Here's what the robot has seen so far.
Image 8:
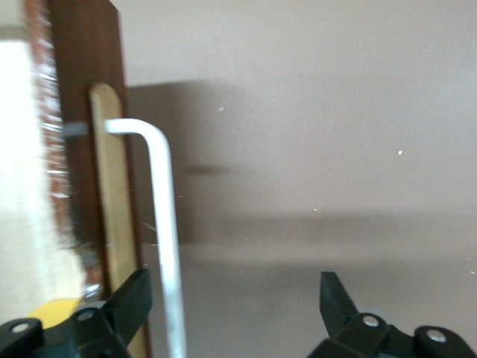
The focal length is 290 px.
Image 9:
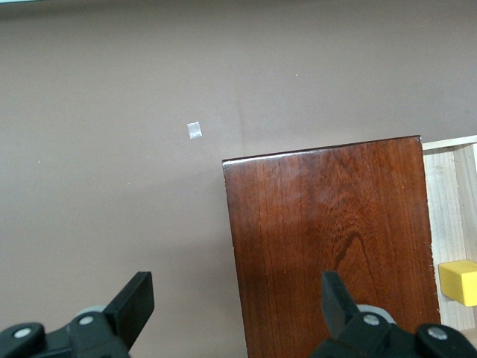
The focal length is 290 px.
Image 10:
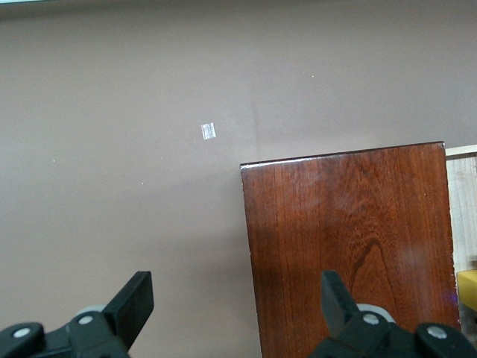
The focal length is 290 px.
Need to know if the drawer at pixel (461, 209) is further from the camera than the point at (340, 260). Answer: Yes
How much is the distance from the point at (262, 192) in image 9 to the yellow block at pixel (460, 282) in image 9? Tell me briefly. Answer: About 13 inches.
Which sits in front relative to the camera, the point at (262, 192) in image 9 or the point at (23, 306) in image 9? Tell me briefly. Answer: The point at (262, 192) in image 9.
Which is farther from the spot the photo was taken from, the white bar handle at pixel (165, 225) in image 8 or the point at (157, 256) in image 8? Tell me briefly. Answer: The point at (157, 256) in image 8 is the more distant one.
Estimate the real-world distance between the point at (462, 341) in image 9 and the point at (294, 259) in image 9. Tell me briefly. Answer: Roughly 11 inches.
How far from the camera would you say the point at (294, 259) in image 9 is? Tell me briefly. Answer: It's about 15 inches away.
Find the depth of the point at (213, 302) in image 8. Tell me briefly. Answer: Around 13 inches.
